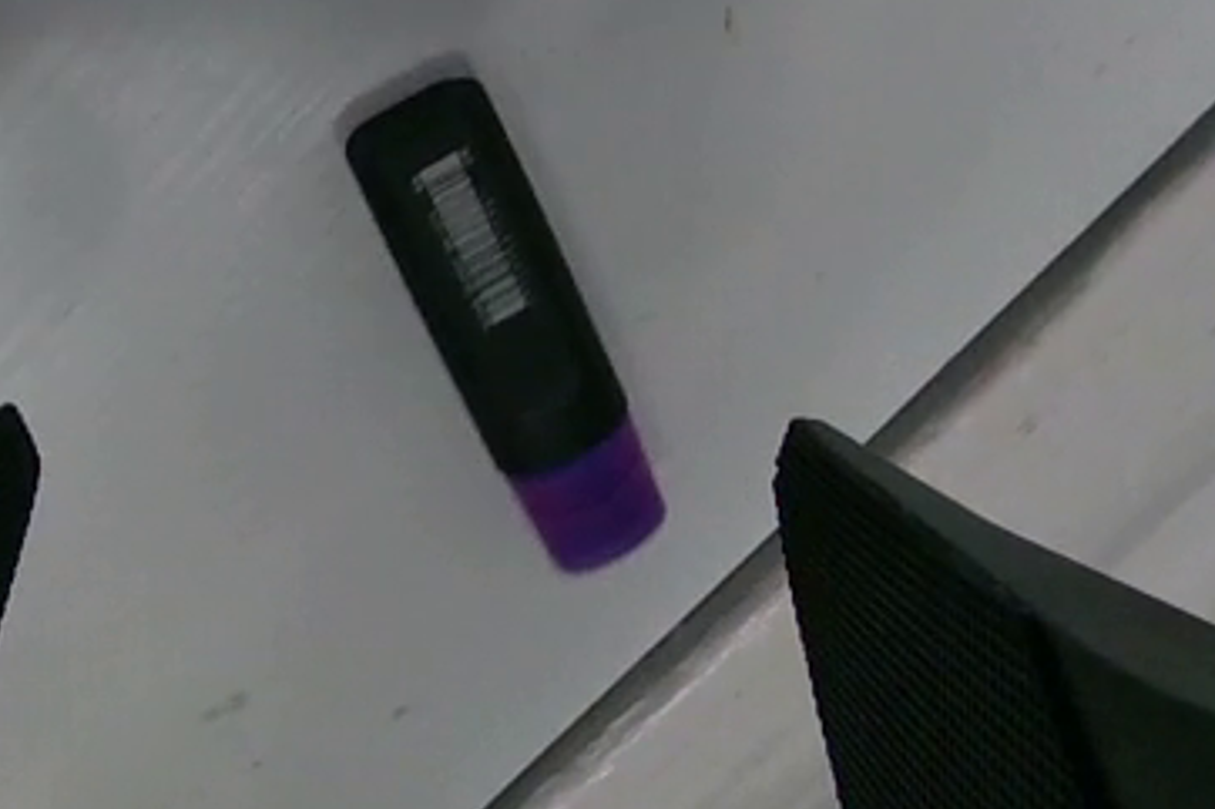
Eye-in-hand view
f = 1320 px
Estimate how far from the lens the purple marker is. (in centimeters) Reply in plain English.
That's 20.5 centimetres.
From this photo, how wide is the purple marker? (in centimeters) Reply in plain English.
roughly 2.5 centimetres
